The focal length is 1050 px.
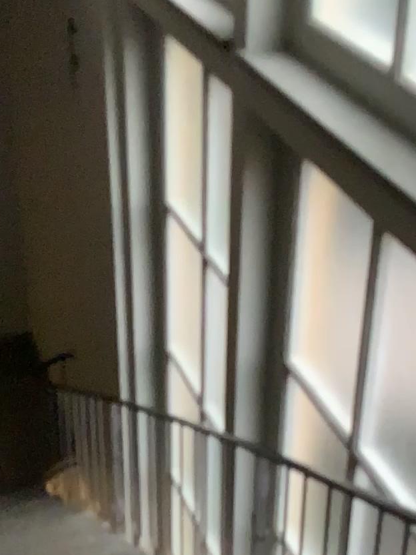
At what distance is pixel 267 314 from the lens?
4.10m

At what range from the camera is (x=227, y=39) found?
13.1ft

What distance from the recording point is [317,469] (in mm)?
3766

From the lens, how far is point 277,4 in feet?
11.8

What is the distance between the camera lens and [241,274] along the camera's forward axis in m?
4.27

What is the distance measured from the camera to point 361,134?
9.73 ft

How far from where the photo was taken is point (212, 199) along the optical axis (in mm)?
4724

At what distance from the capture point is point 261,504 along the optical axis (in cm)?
376
